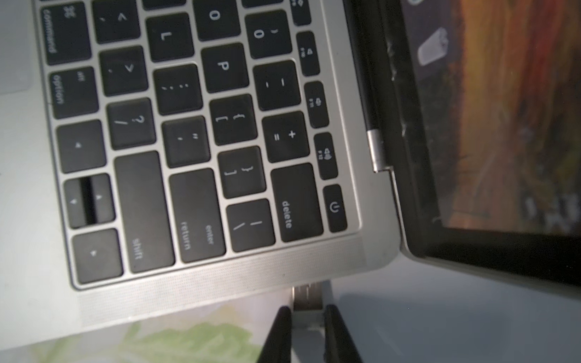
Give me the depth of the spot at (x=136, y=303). About 0.090 m
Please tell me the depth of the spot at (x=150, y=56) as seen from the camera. About 0.092 m
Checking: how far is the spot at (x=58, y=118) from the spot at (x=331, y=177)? About 0.103 m
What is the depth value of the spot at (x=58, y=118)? About 0.091 m
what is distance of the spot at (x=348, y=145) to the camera About 0.093 m
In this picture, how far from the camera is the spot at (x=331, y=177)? About 0.093 m
